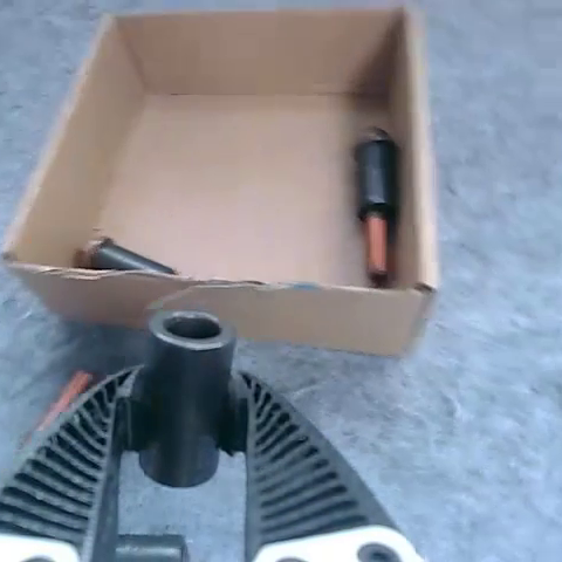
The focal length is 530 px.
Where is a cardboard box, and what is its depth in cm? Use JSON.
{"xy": [201, 149], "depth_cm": 28.0}
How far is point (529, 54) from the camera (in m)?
0.284
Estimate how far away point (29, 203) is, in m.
0.207
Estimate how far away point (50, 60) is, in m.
0.351
